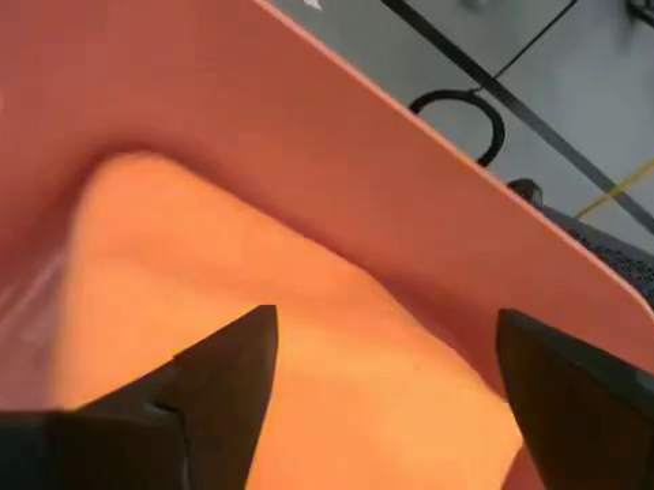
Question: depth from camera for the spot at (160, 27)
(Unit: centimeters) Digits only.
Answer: 15.5

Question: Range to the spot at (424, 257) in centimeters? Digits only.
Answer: 21.1

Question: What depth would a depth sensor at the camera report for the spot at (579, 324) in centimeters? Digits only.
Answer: 18.1

